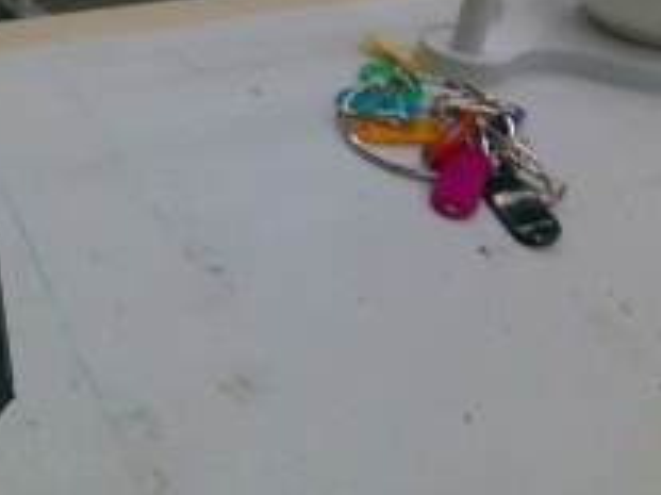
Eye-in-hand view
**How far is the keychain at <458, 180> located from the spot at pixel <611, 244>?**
about 7.2 cm

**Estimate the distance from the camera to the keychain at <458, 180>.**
about 32.2 cm

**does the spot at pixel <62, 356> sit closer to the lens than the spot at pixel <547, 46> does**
yes

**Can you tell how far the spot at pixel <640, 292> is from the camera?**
about 29.5 cm

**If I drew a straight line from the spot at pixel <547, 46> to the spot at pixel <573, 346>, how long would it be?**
about 24.4 cm

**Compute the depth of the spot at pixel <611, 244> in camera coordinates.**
about 31.7 cm

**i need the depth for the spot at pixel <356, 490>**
about 20.6 cm

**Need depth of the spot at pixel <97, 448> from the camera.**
about 20.1 cm

